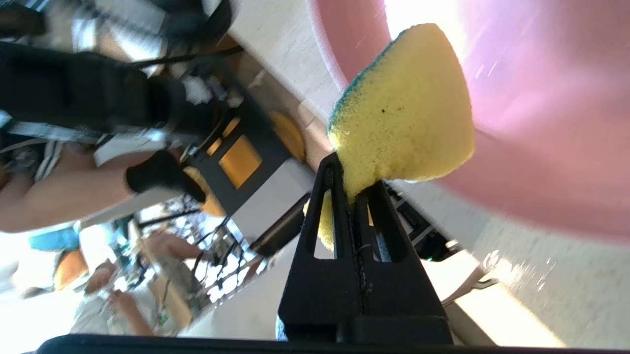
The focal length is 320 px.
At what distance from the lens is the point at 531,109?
234 millimetres

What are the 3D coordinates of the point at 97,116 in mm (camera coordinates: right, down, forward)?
(-218, -62, 312)

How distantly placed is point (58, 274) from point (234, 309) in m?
2.91

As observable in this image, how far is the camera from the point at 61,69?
11.59 inches

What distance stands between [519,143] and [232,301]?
0.24m

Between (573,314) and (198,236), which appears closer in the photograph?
(573,314)

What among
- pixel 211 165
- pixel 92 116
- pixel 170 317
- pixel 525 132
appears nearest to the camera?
pixel 525 132

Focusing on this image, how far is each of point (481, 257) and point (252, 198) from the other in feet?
0.94

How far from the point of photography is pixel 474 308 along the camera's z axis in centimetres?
130.6

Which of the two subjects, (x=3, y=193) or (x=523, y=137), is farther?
(x=3, y=193)

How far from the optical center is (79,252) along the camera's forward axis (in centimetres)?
245.6

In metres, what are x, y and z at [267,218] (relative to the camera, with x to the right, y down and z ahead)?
(-0.066, 0.053, 0.428)

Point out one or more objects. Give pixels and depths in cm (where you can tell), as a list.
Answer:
- plate (541, 123): 23.0 cm
- yellow sponge (404, 113)

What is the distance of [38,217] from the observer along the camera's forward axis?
0.77 m

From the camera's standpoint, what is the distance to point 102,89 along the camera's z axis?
0.32m

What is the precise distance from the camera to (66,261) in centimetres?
237.9

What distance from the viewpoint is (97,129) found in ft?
1.03

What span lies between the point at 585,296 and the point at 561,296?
15mm
